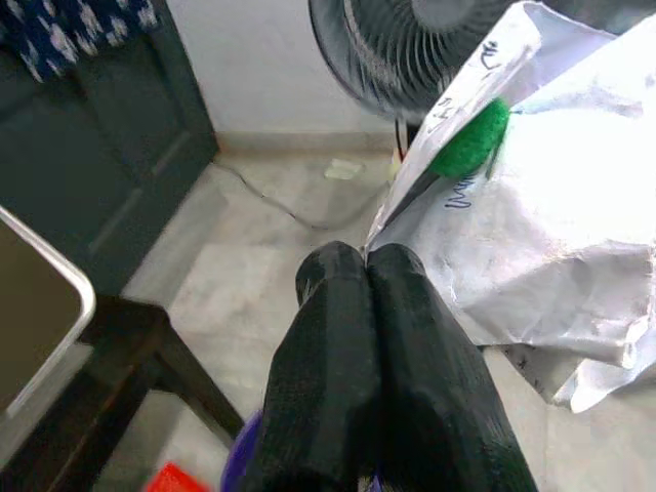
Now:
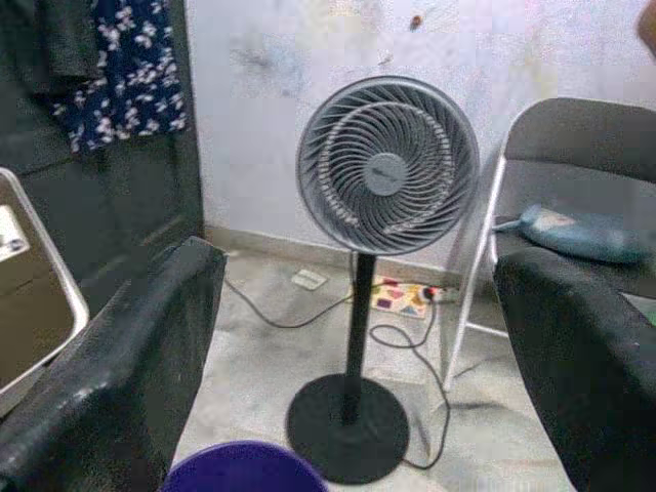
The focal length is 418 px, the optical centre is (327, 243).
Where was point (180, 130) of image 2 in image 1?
[154, 25]
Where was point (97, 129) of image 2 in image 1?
[52, 43]
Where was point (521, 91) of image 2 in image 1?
out of view
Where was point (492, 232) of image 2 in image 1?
hidden
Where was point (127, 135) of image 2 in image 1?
[91, 45]
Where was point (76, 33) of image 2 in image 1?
out of view
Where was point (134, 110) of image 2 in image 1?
[87, 6]
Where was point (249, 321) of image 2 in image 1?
[290, 229]
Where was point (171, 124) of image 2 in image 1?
[140, 18]
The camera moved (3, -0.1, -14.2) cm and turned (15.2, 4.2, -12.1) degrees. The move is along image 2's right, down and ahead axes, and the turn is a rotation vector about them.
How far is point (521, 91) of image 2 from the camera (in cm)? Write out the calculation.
In image 1: out of view, so can't triangulate
Estimated depth ≈ 116.3 cm
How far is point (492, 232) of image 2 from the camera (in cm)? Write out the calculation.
In image 1: hidden, so can't triangulate
Estimated depth ≈ 105.0 cm
